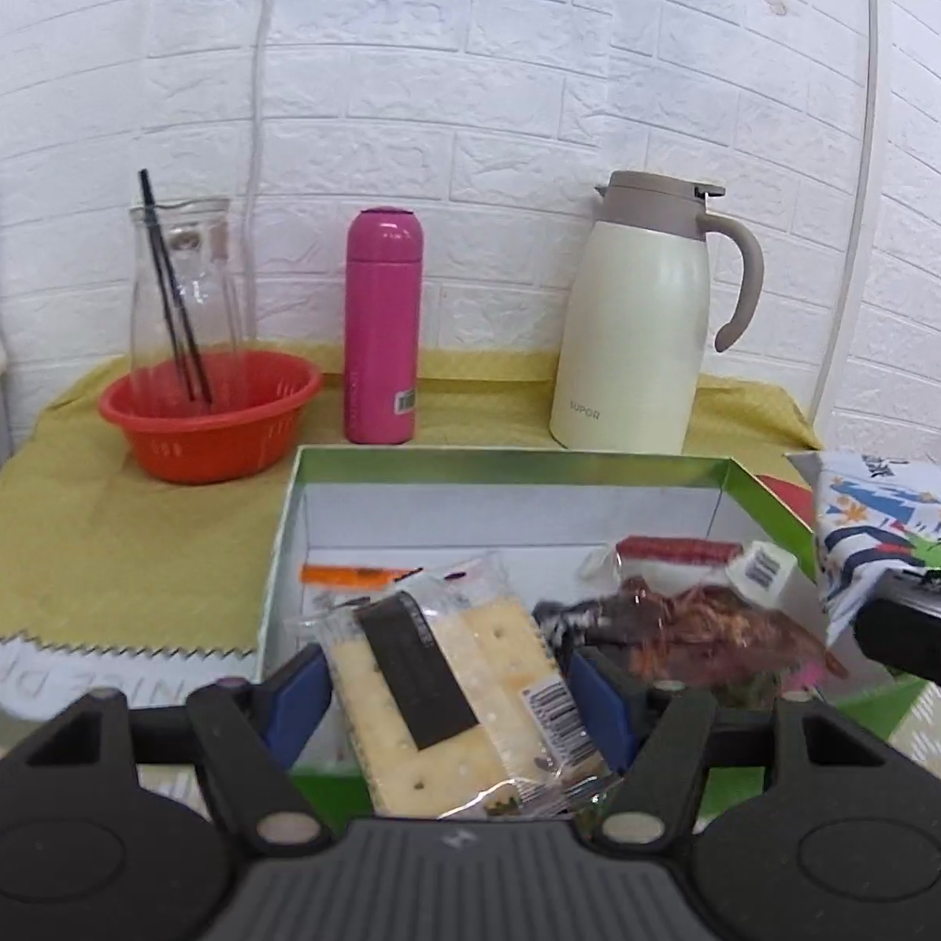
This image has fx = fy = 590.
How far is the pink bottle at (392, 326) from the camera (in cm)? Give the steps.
Actual size ≈ 6.2 cm
Opposite edges: (344, 325), (420, 327)
Size in the image = √((420 - 344)² + (327 - 325)²) = 76 px
Distance from the camera = focal length × actual size / size in the image = 590 × 6.2 / 76 = 48.1 cm
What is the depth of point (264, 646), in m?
0.181
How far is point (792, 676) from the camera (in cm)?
20.5
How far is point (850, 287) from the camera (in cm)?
56.5
